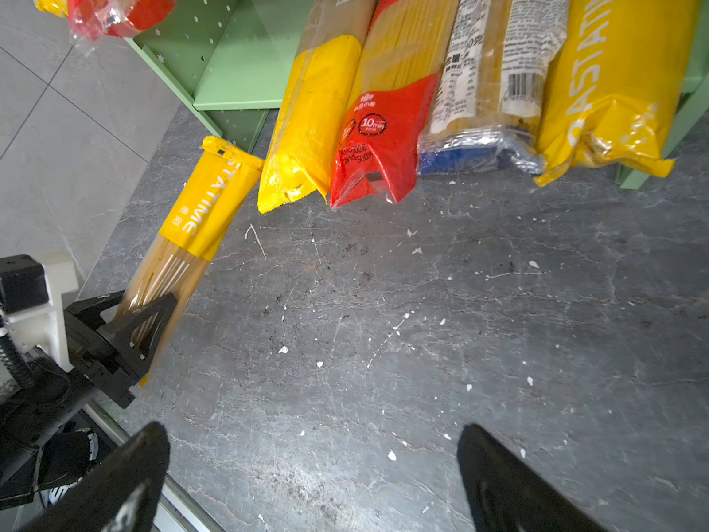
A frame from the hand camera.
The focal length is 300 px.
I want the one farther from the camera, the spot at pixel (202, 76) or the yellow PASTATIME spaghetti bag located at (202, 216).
the spot at pixel (202, 76)
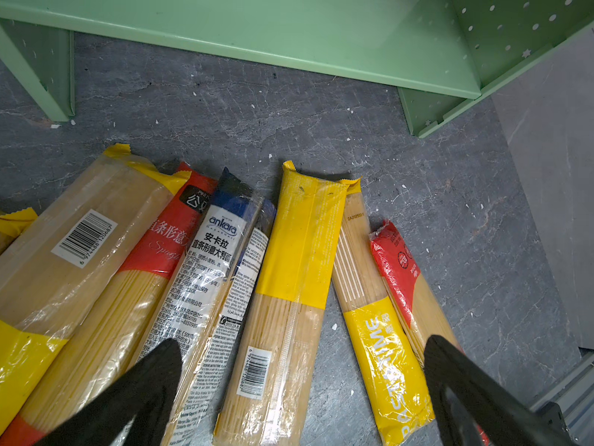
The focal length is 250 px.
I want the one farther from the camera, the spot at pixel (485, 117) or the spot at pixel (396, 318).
the spot at pixel (485, 117)
